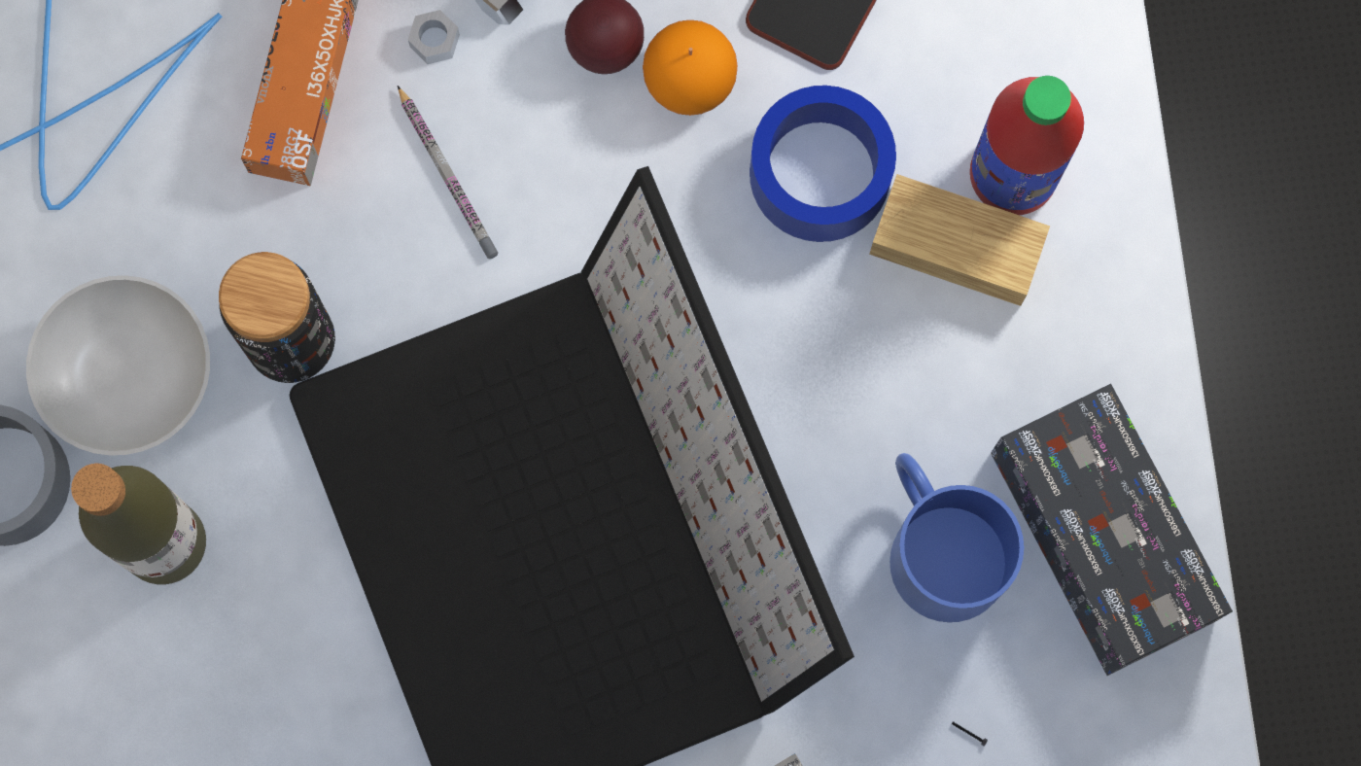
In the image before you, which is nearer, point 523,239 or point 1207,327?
point 523,239

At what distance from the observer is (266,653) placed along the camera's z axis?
6.190 ft

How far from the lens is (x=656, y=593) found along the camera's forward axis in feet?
6.184

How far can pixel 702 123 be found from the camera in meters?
1.965

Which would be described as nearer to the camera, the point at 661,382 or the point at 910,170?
the point at 661,382

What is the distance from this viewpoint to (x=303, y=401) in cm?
191.0

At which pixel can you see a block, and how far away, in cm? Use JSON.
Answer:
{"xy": [959, 240], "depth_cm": 191.4}

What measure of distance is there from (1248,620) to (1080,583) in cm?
77.5

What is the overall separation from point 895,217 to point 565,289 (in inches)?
9.36

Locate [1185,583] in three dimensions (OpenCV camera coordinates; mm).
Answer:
(339, 135, 1837)

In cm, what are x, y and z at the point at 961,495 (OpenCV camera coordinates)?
(19.1, 7.6, 185.2)

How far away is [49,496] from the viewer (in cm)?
186.1

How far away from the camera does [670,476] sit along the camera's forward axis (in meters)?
1.889

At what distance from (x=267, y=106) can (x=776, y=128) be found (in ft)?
1.176

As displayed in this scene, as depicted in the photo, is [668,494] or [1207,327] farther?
[1207,327]

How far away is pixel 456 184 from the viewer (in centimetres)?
194.7

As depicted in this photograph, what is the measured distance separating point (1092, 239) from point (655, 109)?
32.6cm

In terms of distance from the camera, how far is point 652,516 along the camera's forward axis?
189.5cm

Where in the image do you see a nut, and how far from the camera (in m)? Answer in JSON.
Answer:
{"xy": [432, 22], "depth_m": 1.968}
